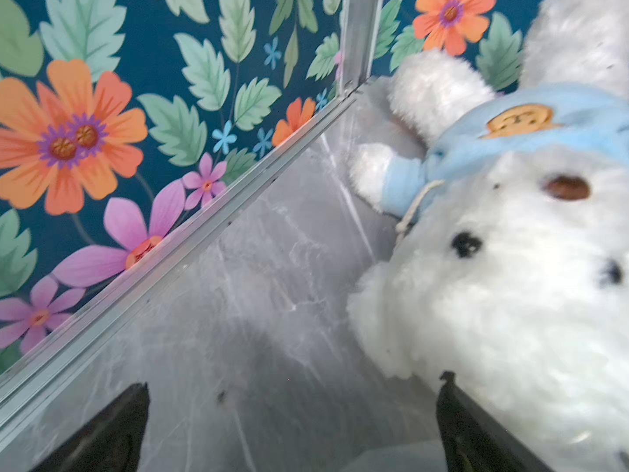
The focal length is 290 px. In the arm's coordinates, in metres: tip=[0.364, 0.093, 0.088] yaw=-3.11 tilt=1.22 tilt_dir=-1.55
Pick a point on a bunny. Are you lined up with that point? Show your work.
Bunny: pixel (528, 309)
Spot straight below the gripper: (297, 446)
Offset right in the picture ≈ 0.086 m
Offset up in the picture ≈ 0.026 m
Picture right, in the arm's axes = (cos(yaw), sin(yaw)) = (cos(-3.11), sin(-3.11)) = (-1.000, -0.032)
Picture up, in the arm's axes = (-sin(yaw), cos(yaw)) = (0.032, -1.000)
Move = offset right × picture right + offset up × picture up = 0.086 × (-1.000, -0.032) + 0.026 × (0.032, -1.000) = (-0.085, -0.029) m
New position = tip + move = (0.364, 0.093) + (-0.085, -0.029) = (0.279, 0.064) m
Distance to move = √((-0.085)² + (-0.029)²) = 0.090 m
Lined up (within 0.02 m)? 0.090 ≥ 0.02, so no
